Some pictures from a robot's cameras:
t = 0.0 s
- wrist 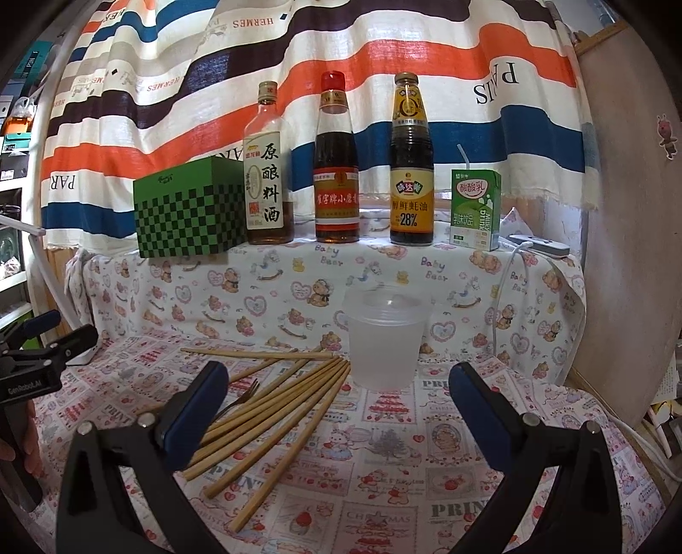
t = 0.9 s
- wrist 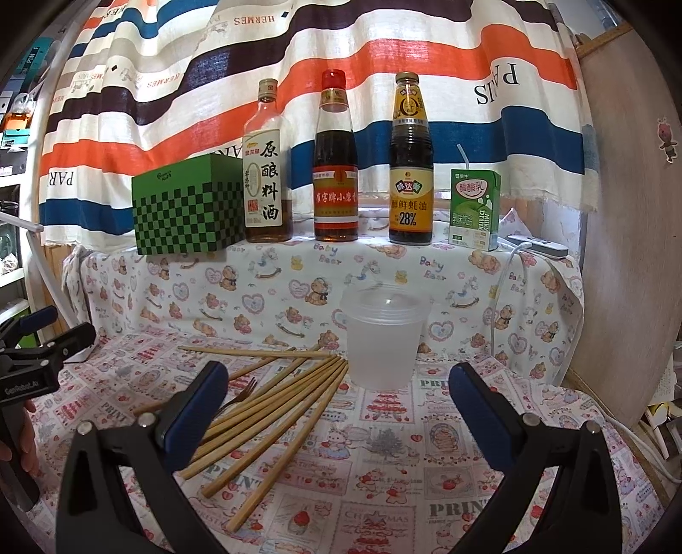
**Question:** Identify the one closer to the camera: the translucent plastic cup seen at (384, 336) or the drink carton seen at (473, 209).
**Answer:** the translucent plastic cup

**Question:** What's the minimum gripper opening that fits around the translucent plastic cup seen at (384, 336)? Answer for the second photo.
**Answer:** 78 mm

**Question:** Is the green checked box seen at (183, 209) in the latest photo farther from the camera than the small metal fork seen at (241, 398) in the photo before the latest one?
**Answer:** yes

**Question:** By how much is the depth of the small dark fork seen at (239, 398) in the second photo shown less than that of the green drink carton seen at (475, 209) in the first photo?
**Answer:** 48 mm

